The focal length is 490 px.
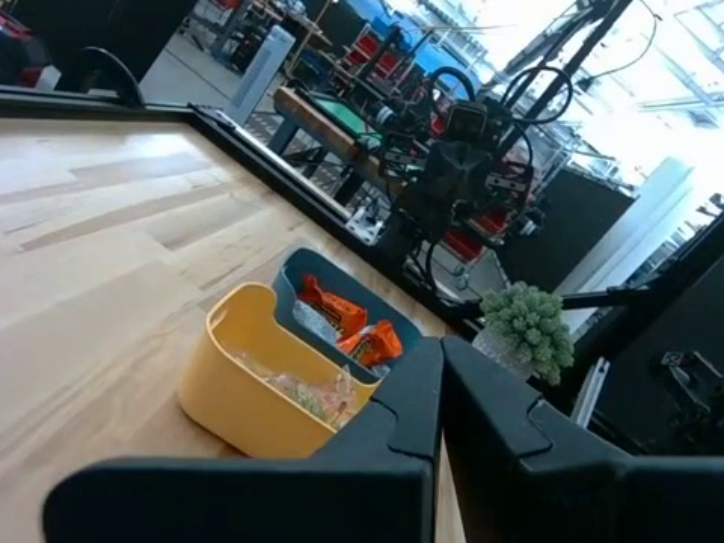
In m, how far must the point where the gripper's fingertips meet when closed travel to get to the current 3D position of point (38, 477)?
0.217

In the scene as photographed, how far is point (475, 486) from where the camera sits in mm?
75

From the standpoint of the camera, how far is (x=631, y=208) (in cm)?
418.2

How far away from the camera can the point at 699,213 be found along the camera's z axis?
3.877m

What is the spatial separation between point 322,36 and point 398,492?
5.050 metres

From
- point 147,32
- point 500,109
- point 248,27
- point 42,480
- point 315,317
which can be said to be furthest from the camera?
point 248,27

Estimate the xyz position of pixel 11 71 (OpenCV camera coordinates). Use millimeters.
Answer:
(-1300, -743, 1913)

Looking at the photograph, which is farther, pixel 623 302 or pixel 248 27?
pixel 248 27

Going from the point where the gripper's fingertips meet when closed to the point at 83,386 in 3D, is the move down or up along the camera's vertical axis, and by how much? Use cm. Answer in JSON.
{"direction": "down", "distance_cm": 4.4}

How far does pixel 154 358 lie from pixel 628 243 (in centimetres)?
457.5

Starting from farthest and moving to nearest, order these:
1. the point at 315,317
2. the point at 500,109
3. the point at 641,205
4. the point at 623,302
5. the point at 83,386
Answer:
the point at 641,205
the point at 623,302
the point at 500,109
the point at 315,317
the point at 83,386

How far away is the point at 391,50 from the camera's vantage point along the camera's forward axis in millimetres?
4452

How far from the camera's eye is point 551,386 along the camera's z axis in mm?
773

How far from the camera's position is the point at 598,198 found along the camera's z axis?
4630 millimetres

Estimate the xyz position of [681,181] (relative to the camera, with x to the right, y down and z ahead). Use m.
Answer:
(2.699, -0.762, 3.920)

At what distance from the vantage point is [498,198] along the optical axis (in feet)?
1.974

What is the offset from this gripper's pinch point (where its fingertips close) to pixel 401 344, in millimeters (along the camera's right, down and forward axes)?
(21, 52, 372)

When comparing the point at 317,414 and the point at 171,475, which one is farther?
the point at 317,414

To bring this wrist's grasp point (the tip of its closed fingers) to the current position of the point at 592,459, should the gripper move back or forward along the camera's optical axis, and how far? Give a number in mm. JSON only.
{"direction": "back", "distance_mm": 54}

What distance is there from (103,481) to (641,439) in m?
1.050

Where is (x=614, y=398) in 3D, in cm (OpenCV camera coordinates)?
(44.9, 22.7, 83.0)

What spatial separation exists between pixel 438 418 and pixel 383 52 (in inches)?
190.41

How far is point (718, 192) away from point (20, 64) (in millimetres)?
4626

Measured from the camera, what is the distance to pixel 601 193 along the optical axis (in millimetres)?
4625

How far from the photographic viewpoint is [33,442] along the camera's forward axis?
0.790ft

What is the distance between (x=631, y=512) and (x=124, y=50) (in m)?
3.385
